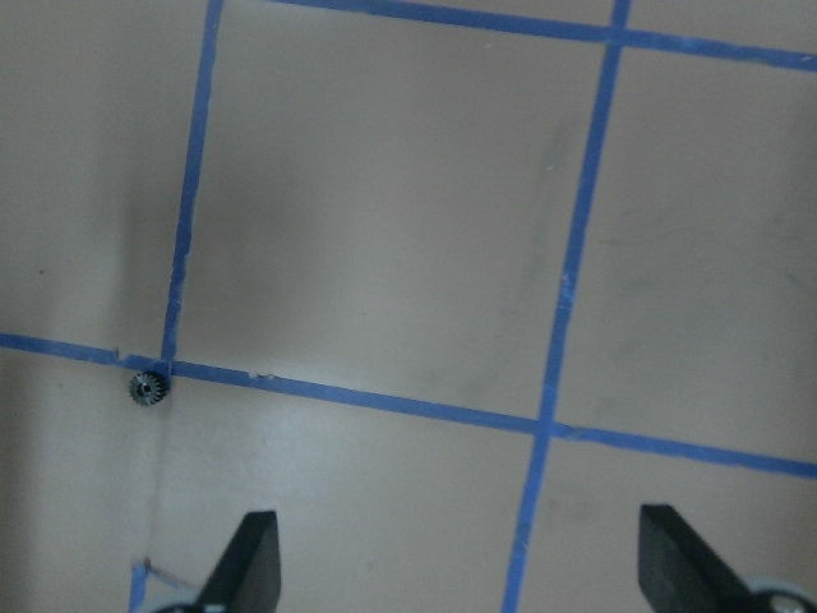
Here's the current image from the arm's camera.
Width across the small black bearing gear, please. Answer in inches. Approx. 0.9 inches.
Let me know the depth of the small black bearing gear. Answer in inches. Approx. 15.1 inches.
